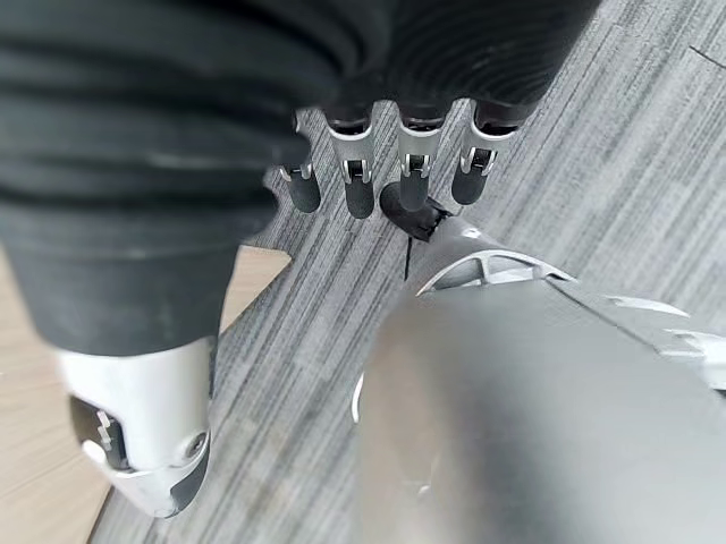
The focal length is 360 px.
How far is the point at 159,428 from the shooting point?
0.260 feet

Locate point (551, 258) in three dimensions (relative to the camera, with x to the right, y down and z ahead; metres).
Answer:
(0.324, -0.048, 0.576)

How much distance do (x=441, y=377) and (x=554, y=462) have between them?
0.155 ft

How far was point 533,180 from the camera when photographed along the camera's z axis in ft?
1.855

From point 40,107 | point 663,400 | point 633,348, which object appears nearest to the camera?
point 40,107

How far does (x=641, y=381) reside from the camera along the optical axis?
0.116 metres

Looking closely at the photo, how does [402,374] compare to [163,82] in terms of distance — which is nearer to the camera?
[163,82]

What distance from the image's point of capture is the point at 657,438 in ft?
0.319

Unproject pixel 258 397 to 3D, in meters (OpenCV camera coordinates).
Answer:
(-0.160, 0.196, 0.654)

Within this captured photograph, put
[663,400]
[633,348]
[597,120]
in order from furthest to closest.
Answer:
[597,120]
[633,348]
[663,400]

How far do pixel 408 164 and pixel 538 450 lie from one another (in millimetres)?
118

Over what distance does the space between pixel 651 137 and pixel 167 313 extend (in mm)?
722

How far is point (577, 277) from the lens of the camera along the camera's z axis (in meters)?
0.576

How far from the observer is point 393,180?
0.589 metres

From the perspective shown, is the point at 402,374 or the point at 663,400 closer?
the point at 663,400

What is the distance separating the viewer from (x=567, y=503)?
89 millimetres

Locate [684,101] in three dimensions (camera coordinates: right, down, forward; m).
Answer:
(0.501, -0.279, 0.534)

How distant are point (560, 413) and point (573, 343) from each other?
0.116 ft

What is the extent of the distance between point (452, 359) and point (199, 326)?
0.337 ft

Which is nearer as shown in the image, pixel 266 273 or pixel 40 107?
pixel 40 107

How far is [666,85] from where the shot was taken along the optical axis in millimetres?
535

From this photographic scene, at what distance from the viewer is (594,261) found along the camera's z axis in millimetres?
572
